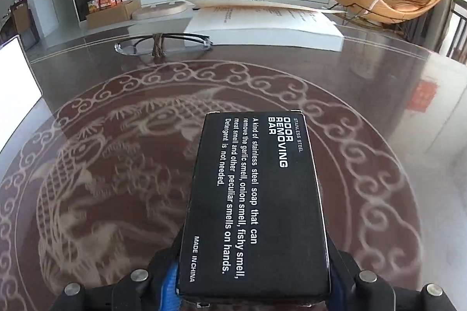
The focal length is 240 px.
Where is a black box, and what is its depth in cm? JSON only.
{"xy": [253, 242], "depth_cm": 8.9}
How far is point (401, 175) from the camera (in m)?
0.152
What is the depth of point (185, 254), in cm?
8.7
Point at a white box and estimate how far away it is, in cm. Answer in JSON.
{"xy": [244, 25], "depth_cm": 26.1}
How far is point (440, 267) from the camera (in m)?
0.107
